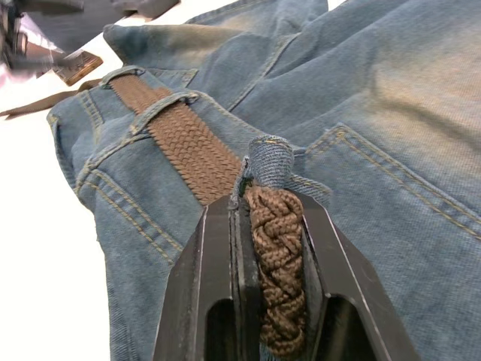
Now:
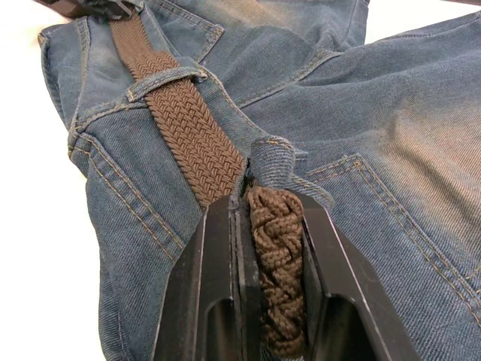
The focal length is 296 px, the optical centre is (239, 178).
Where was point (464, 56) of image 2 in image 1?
out of view
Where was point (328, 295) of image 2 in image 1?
on the gripper
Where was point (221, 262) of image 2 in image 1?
on the gripper
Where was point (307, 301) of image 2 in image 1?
on the gripper
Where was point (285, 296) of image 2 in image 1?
on the gripper
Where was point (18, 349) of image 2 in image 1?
out of view
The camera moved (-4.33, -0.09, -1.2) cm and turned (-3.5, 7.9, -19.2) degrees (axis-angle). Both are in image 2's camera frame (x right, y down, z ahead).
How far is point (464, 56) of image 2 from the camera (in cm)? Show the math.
Match in image 1: out of view, so can't triangulate
Estimated depth ≈ 22.3 cm
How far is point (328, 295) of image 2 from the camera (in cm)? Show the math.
Match in image 1: it moves with the camera, so can't triangulate
Estimated depth ≈ 5.4 cm
